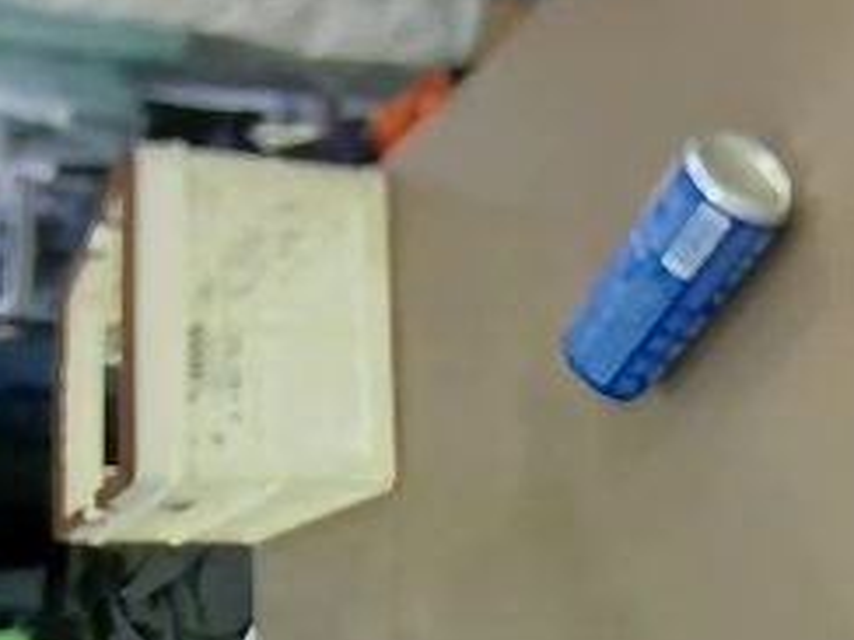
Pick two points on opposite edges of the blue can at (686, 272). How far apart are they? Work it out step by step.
Physical size ≈ 5.0 cm
Endpoints: (631, 236), (727, 300)
Apparent size = √((727 - 631)² + (300 - 236)²) = 115 px
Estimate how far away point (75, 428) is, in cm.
119.3
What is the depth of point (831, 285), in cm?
47.9
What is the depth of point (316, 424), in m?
0.910
